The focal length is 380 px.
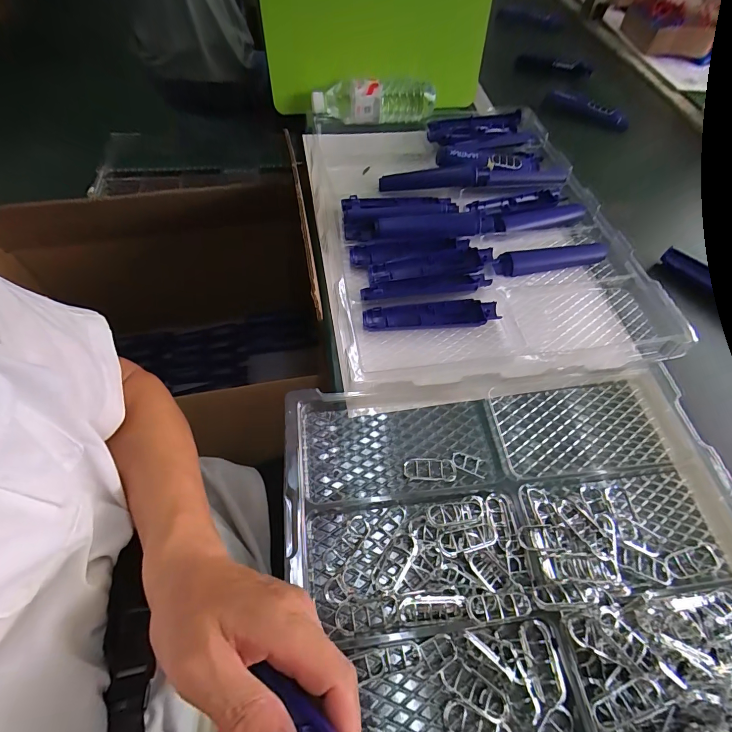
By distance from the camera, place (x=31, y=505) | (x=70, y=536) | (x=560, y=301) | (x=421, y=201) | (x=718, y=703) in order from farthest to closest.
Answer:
1. (x=421, y=201)
2. (x=560, y=301)
3. (x=718, y=703)
4. (x=70, y=536)
5. (x=31, y=505)

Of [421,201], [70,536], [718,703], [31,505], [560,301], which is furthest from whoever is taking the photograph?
[421,201]

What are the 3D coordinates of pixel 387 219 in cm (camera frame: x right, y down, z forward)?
(3.0, -20.3, 52.8)

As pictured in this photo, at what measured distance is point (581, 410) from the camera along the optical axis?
42.8cm

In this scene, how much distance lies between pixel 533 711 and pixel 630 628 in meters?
0.099

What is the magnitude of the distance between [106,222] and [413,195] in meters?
0.575

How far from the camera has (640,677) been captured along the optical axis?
0.288 m

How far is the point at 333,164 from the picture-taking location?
637 mm

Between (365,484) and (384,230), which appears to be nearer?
(365,484)

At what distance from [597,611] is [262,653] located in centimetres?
26.0

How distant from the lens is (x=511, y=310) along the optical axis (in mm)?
494

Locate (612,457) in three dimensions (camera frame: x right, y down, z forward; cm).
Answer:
(26.2, 9.7, 40.4)

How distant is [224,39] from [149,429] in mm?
1201

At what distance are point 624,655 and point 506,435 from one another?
0.194 meters

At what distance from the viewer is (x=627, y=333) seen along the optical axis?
1.638ft

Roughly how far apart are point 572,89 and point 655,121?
0.202 m

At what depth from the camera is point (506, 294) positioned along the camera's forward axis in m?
0.499

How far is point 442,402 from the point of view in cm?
42.3

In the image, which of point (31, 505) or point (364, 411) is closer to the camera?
point (31, 505)

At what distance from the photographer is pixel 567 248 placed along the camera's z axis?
0.556m

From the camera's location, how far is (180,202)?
67.9 cm

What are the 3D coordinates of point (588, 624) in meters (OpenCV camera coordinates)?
(0.175, 0.204, 0.300)

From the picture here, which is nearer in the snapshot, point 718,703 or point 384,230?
point 718,703
